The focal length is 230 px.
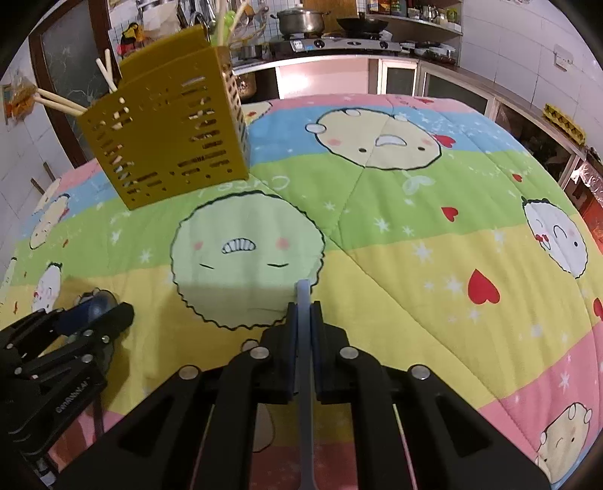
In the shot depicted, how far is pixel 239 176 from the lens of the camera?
21.1 cm

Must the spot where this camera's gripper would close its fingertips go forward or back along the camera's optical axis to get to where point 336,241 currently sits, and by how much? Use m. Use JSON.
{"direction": "forward", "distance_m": 0.024}

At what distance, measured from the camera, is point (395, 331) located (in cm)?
11.3

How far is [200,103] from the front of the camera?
0.485ft

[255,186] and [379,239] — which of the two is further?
[255,186]

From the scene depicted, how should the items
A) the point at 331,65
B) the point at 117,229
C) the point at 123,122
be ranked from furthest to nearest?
the point at 331,65
the point at 117,229
the point at 123,122

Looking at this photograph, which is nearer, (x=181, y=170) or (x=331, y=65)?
(x=181, y=170)

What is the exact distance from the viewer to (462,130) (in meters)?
0.233

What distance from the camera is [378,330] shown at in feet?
0.379

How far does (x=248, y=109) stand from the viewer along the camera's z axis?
307 millimetres

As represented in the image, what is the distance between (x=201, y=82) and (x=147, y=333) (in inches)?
7.41

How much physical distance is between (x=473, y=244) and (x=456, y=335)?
2.72 inches

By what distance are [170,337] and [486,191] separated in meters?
0.280

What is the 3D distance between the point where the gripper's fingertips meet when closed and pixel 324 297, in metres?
0.014

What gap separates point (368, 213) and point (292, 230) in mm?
56

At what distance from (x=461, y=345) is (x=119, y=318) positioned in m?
0.218

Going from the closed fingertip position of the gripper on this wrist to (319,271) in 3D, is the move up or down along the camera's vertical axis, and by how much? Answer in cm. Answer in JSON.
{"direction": "up", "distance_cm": 2.2}

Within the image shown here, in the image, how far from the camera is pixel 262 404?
0.320 ft

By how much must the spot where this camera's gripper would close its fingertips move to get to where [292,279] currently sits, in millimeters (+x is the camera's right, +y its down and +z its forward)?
(-7, -17, 11)

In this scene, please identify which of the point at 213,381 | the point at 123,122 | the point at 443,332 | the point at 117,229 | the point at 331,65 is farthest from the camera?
the point at 331,65

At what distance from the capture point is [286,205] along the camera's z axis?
0.583 ft

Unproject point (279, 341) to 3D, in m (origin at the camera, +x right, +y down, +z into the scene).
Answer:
(-0.009, 0.039, 0.090)

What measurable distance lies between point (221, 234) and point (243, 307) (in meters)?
0.062

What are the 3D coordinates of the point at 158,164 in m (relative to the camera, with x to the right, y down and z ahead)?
(-0.137, -0.079, 0.180)

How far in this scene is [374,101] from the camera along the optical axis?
0.952 feet

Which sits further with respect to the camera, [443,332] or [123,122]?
[123,122]

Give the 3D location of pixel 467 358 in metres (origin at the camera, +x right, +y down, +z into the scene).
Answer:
(0.092, 0.062, 0.095)
